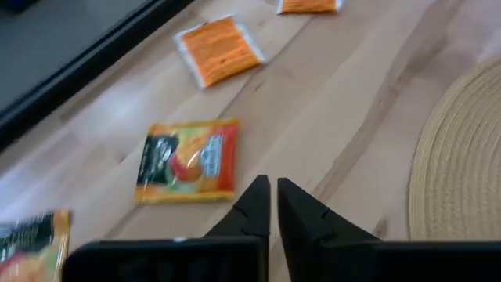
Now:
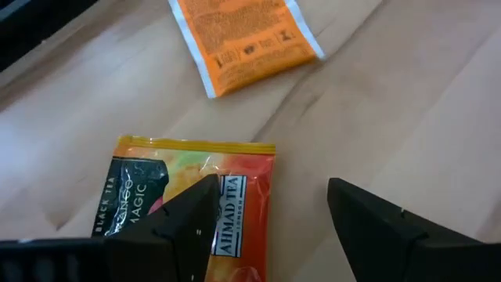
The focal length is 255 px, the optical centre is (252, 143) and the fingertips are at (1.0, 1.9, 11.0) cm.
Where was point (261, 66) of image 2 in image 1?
[229, 69]
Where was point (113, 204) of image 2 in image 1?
[149, 157]
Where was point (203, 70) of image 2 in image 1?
[198, 74]
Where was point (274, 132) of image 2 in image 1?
[237, 104]
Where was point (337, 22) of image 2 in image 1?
[274, 43]
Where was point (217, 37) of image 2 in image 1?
[205, 56]
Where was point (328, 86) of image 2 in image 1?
[268, 77]
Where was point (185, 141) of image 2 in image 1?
[187, 123]
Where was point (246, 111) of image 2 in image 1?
[222, 94]
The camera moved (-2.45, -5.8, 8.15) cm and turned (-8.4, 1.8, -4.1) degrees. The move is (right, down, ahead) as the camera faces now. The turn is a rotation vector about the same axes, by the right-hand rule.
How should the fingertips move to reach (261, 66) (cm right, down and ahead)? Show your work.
In image 1: (229, 69)
Lens distortion: small
Corrected for the turn = (229, 69) rotated by (8.4, -1.8, 4.1) degrees = (226, 24)
Disparity in y = 24 - 66 = -42 px
Pixels from centre = 24 - 143 = -119 px
Depth = (focal length × move down - pixels from centre × move ahead) / disparity = (255 × (-5.8) - (-119) × 8.15) / (-42) = (-1479 - (-969.85)) / (-42) = -509.15 / (-42) = 12.1 cm
Right of the camera = (x - centre x) × depth / focal length = (261 - 252) × 12.1 / 255 = 0.4 cm
Down from the camera = (y - centre y) × depth / focal length = (66 - 143) × 12.1 / 255 = -3.7 cm
Offset = (right, down, depth) - fingertips = (0.4, -3.7, 12.1) - (1.0, 1.9, 11.0) = (-0.6, -5.6, 1.1) cm
Would the fingertips close on that exact spot? no
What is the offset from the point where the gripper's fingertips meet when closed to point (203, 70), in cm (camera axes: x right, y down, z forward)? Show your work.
In image 1: (198, 74)
Lens distortion: small
Corrected for the turn = (198, 74) rotated by (8.4, -1.8, 4.1) degrees = (193, 27)
Disparity in y = 27 - 70 = -43 px
Pixels from centre = 27 - 143 = -116 px
Depth = (focal length × move down - pixels from centre × move ahead) / disparity = (255 × (-5.8) - (-116) × 8.15) / (-43) = (-1479 - (-945.4)) / (-43) = -533.6 / (-43) = 12.4 cm
Right of the camera = (x - centre x) × depth / focal length = (203 - 252) × 12.4 / 255 = -2.4 cm
Down from the camera = (y - centre y) × depth / focal length = (70 - 143) × 12.4 / 255 = -3.5 cm
Offset = (right, down, depth) - fingertips = (-2.4, -3.5, 12.4) - (1.0, 1.9, 11.0) = (-3.4, -5.4, 1.4) cm
Would the fingertips close on that exact spot? no
